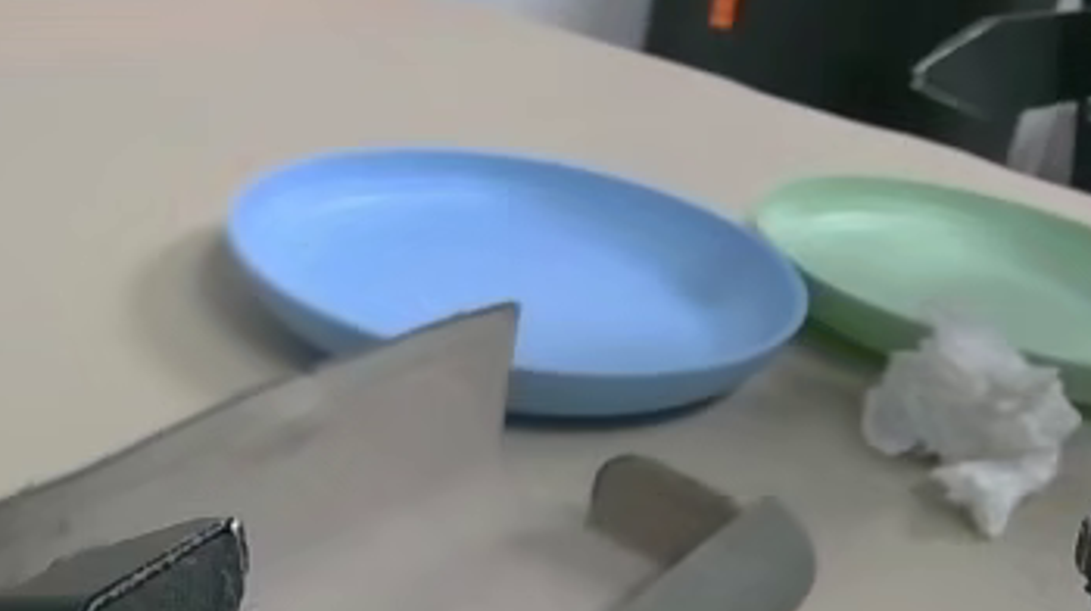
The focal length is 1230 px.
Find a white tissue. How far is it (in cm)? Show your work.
Pixel: (964, 400)
Endpoints: (897, 356), (1051, 478)
Size in the image = √((1051 − 897)² + (478 − 356)²) = 196 px
Physical size ≈ 5.6 cm
Distance from the camera = focal length × physical size ÷ size in the image = 1230 × 5.6 ÷ 196 = 35.1 cm
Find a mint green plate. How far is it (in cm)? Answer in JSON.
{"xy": [893, 257], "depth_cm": 52.2}
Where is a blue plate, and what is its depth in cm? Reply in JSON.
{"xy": [659, 303], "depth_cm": 42.6}
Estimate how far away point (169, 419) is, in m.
0.319
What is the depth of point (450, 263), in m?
0.426
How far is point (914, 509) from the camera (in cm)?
33.3
